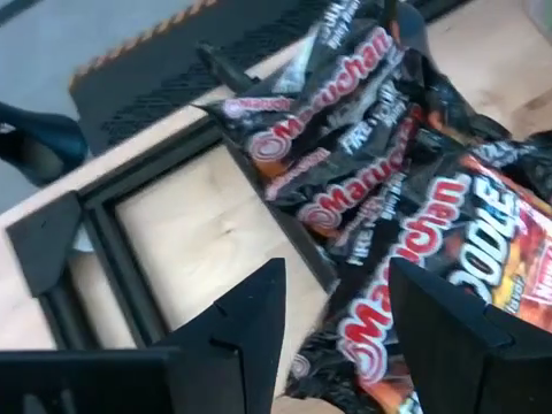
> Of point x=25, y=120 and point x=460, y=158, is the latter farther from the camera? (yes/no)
No
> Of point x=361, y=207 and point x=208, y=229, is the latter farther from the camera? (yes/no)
Yes
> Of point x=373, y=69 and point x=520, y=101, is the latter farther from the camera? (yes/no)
Yes
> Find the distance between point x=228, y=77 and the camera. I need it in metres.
~0.279 m
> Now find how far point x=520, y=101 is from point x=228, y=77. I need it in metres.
~0.222 m
